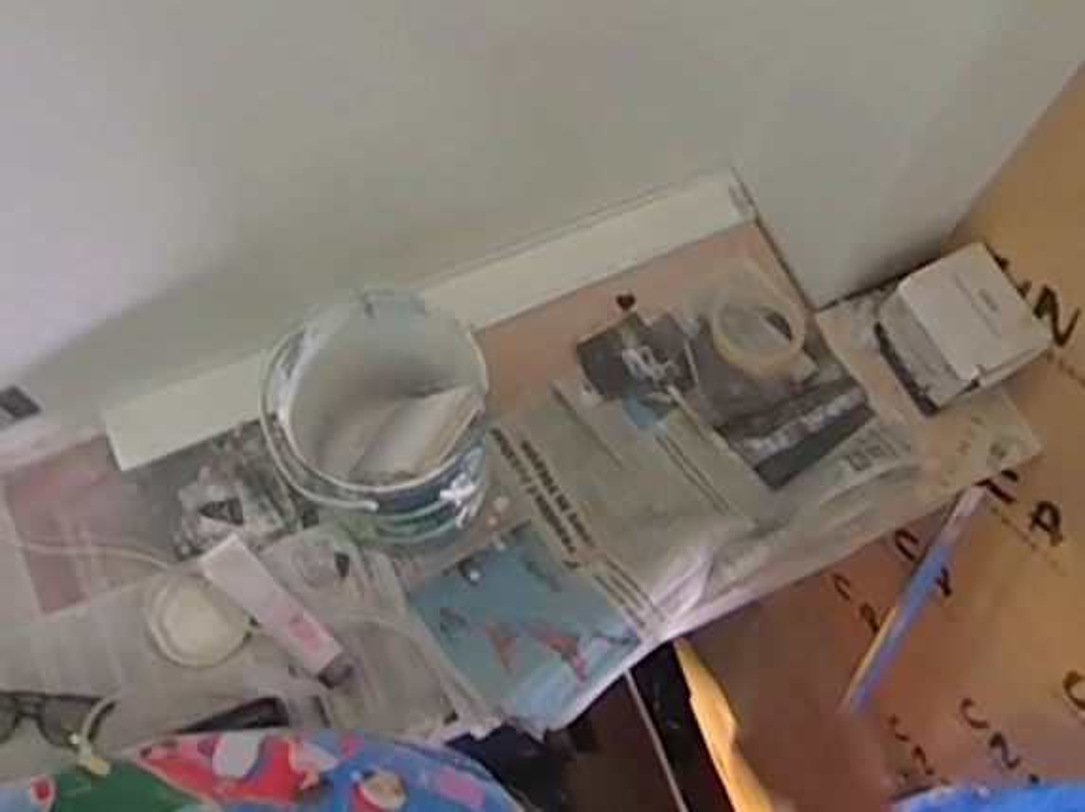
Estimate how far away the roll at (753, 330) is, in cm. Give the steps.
Endpoints: (757, 282), (757, 379)
True size ≈ 9.8 cm
Size in the image = 379 - 282 = 97 px
Focal length ≈ 1060 px
Distance from the camera = focal length × true size / size in the image = 1060 × 9.8 / 97 = 107.1 cm
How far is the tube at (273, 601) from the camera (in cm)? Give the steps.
Endpoints: (211, 548), (342, 680)
True size ≈ 16.8 cm
Size in the image = √((342 - 211)² + (680 - 548)²) = 186 px
Distance from the camera = focal length × true size / size in the image = 1060 × 16.8 / 186 = 95.7 cm
